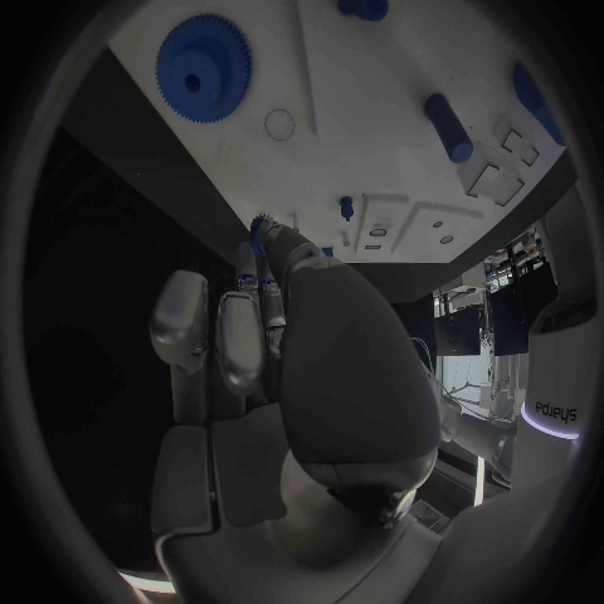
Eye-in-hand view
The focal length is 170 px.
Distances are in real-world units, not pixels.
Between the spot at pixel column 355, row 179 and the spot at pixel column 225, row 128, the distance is 5 inches.
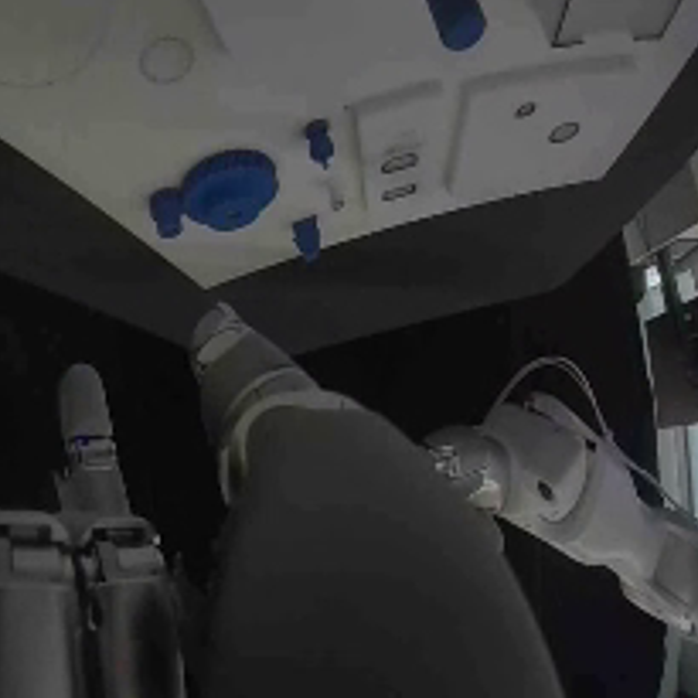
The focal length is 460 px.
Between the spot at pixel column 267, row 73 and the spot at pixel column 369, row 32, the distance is 2 inches.
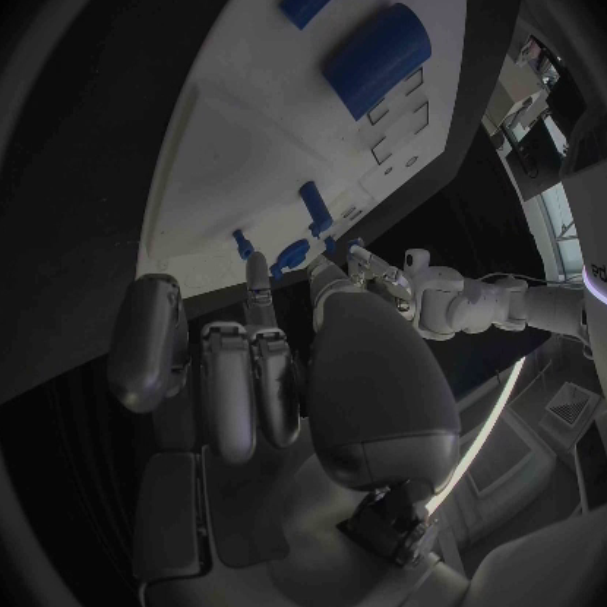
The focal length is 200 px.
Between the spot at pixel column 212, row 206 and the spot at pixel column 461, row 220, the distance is 60 inches.
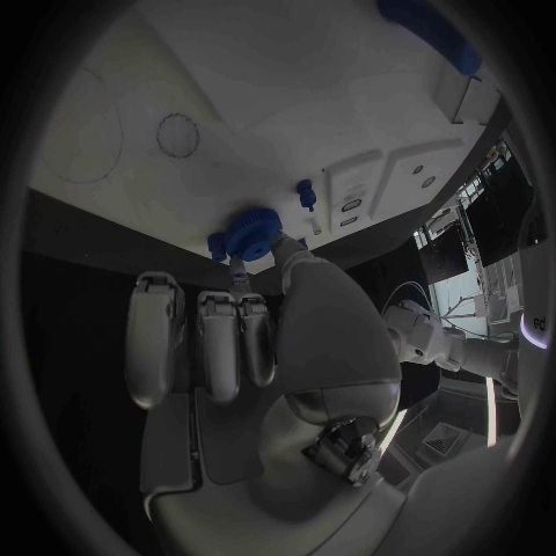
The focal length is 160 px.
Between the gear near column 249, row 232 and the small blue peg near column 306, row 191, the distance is 2 inches.
